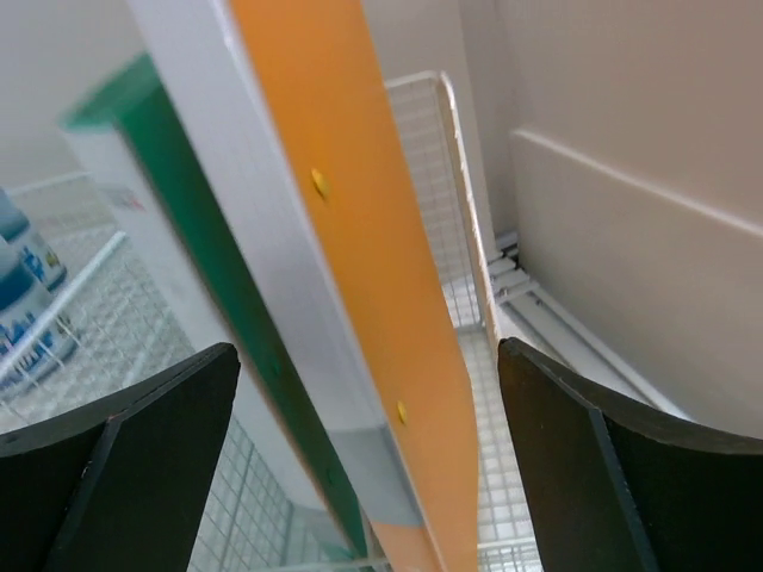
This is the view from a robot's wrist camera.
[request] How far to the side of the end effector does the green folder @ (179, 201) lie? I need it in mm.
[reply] Left 51 mm
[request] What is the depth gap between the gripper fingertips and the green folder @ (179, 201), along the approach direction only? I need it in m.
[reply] About 0.02 m
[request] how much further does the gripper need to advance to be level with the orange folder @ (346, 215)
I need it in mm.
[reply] About 31 mm
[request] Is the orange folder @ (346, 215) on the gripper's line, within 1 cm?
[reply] Nope
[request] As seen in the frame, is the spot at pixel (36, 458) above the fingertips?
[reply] Nope
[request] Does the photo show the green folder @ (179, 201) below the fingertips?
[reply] Nope
